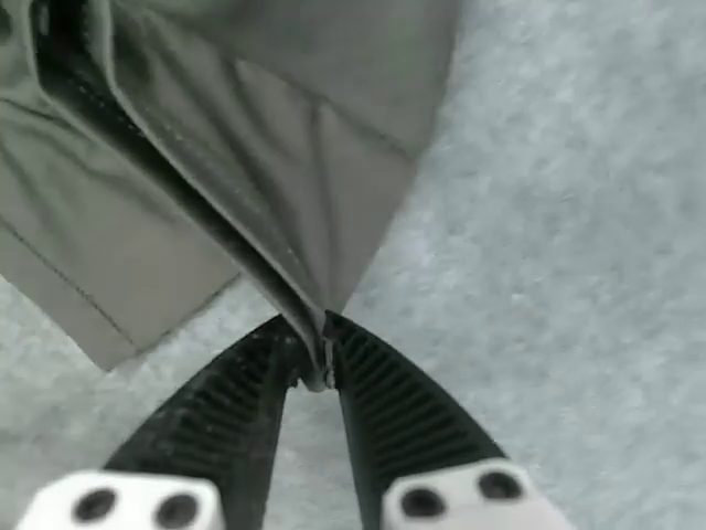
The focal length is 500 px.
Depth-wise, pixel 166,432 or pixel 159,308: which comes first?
pixel 166,432
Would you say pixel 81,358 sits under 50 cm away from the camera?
yep
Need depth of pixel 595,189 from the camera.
24.3 cm
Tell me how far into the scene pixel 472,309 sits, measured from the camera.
25.2 cm
